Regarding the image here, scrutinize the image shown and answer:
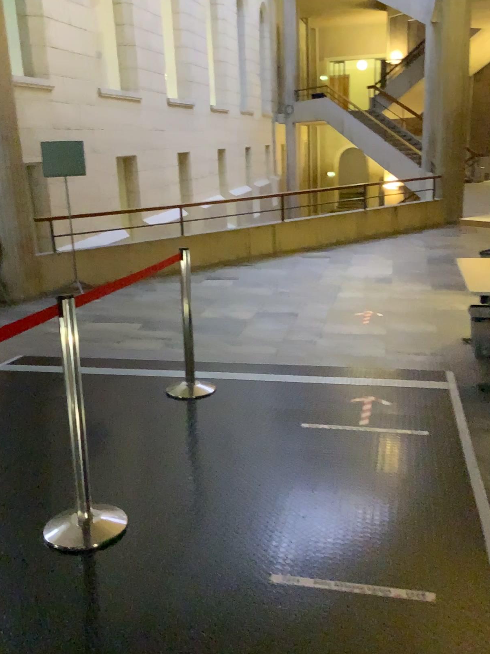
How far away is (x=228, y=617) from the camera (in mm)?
2206

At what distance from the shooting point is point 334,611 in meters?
2.22

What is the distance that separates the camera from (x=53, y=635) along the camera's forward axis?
2144mm

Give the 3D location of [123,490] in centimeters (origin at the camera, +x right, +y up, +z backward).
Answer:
(-58, -78, -310)

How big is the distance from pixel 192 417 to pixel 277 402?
0.59 metres

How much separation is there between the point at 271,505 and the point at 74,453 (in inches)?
35.2

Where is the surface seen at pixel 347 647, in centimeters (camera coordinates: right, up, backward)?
(32, -100, -205)

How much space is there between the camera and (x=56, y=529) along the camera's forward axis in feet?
8.66

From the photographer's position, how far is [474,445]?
142 inches

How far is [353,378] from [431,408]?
2.53 feet

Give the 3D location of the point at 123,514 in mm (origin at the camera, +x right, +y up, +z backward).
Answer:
(-534, -822, -2865)

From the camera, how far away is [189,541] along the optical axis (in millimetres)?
2661

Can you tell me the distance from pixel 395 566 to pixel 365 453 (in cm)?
101

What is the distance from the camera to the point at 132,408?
425 centimetres

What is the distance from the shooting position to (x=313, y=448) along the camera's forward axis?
11.6 feet

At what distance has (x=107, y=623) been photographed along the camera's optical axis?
2195mm

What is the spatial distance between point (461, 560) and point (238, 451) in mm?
1358
